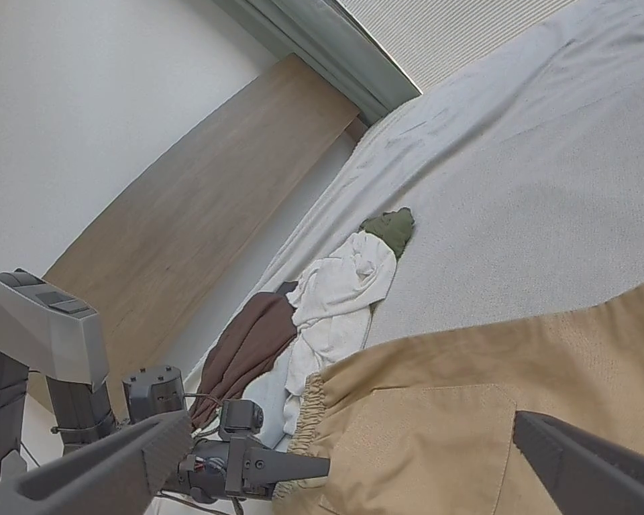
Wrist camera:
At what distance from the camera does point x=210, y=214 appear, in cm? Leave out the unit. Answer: 106.0
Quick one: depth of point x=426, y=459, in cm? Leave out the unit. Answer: 21.9
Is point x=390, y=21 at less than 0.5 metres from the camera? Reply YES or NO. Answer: NO
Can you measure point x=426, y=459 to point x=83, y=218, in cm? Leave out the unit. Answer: 109.7
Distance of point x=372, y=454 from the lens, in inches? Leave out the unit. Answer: 9.6
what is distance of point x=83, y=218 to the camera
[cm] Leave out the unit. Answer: 93.5
